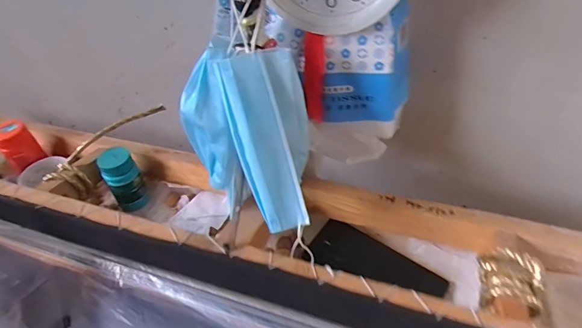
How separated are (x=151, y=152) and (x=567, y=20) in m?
0.539

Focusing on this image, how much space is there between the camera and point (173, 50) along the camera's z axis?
1.993ft

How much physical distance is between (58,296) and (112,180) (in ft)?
0.510

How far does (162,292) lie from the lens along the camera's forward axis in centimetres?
44.4

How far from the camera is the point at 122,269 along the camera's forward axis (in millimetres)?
466

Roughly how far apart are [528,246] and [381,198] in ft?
0.539

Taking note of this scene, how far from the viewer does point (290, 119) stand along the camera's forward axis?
14.99 inches

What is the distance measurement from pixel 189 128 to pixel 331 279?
0.706ft

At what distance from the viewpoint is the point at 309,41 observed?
405 mm

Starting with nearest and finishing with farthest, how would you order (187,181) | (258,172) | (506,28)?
(258,172)
(506,28)
(187,181)

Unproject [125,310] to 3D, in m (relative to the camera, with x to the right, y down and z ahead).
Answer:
(-0.184, 0.163, 0.424)

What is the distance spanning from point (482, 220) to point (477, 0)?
23.9cm

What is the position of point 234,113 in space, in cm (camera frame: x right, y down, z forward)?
(-5.3, -4.8, 36.2)

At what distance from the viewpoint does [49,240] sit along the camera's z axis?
18.98 inches

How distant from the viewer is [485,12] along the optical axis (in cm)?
40.9

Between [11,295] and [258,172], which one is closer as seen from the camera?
[258,172]

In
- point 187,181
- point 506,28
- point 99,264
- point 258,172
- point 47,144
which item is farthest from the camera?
point 47,144

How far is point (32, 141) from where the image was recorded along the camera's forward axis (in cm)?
52.9

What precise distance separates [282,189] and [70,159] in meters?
0.326

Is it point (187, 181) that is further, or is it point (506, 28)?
point (187, 181)

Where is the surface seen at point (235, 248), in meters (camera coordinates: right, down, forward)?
(-0.057, 0.087, 0.392)

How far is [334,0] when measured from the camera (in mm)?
375

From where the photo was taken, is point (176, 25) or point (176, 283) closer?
point (176, 283)
